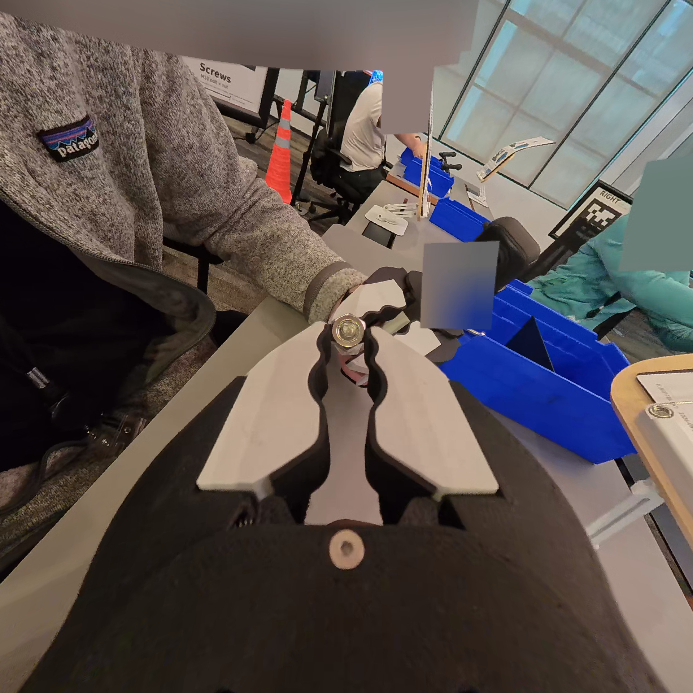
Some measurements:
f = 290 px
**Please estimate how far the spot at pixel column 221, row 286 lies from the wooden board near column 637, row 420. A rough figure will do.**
Around 1.64 m.

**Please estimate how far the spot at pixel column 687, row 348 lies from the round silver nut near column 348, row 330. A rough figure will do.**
Around 1.54 m.

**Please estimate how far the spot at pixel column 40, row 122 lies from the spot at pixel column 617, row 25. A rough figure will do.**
Around 5.62 m.

